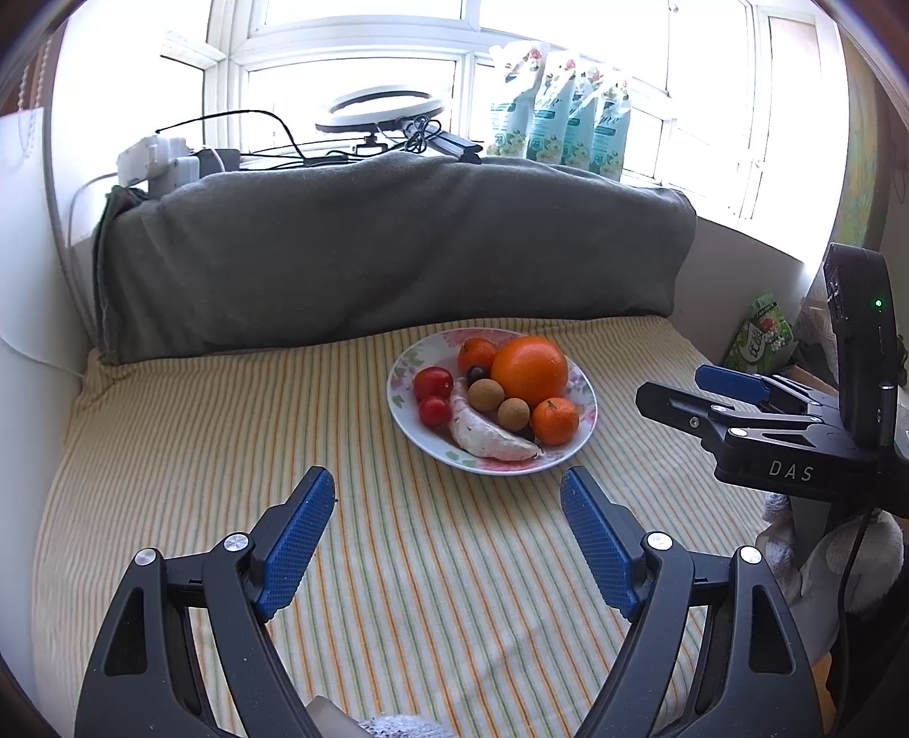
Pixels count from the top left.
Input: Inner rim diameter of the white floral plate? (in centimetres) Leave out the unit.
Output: 16
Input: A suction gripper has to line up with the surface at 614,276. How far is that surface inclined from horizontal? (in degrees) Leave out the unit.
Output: 84
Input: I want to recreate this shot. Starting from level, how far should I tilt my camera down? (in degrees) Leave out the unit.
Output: 38
